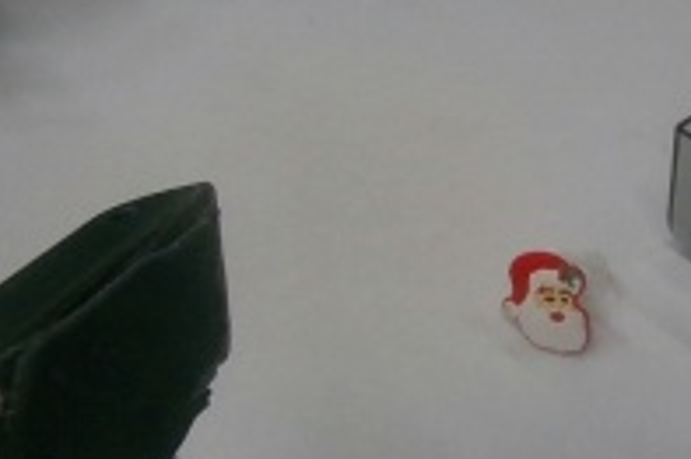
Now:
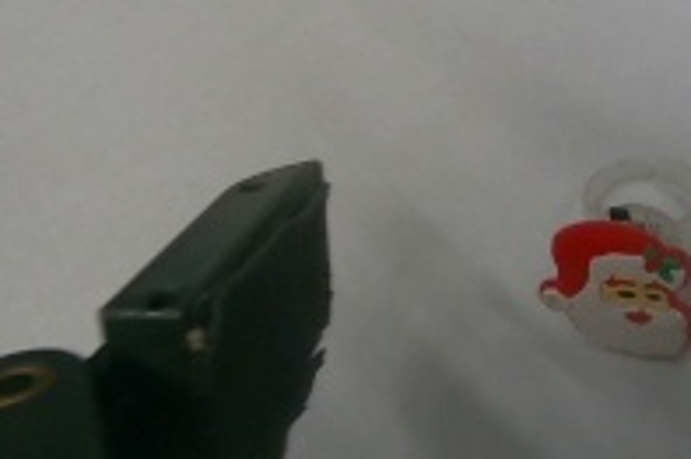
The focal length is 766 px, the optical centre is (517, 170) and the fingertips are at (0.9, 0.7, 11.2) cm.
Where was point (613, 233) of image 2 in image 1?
[542, 255]
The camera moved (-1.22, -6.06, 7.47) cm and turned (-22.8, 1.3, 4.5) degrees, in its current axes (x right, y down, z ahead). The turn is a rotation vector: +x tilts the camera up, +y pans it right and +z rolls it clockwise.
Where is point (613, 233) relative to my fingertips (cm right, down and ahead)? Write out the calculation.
Match in image 1: (542, 255)
Lens distortion: small
Corrected for the turn = (542, 255) rotated by (22.8, -1.3, -4.5) degrees = (519, -58)
Disparity in y = -58 - 233 = -291 px
Pixels from centre = -58 - 170 = -228 px
Depth = (focal length * move down - pixels from centre * move ahead) / disparity = (766 * (-6.06) - (-228) * 7.47) / (-291) = (-4641.96 - (-1703.16)) / (-291) = -2938.8 / (-291) = 10.1 cm
Right of the camera = (x - centre x) * depth / focal length = (613 - 517) * 10.1 / 766 = 1.3 cm
Down from the camera = (y - centre y) * depth / focal length = (233 - 170) * 10.1 / 766 = 0.8 cm
From the fingertips = (right, down, depth) - fingertips = (1.3, 0.8, 10.1) - (0.9, 0.7, 11.2) = (0.4, 0.1, -1.1) cm
Between the fingers? yes
